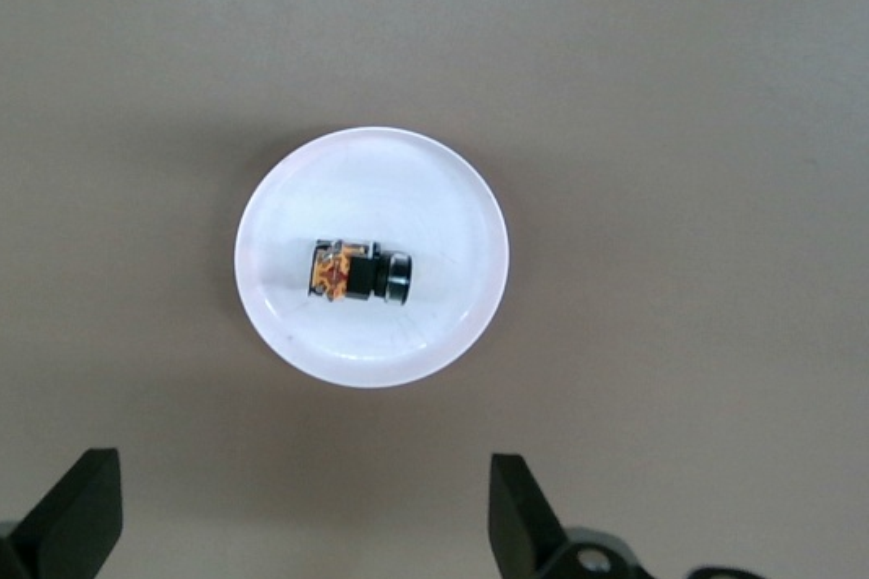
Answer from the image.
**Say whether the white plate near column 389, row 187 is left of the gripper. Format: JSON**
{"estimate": false}

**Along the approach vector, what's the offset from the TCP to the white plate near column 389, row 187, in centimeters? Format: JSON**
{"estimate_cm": 27.5}

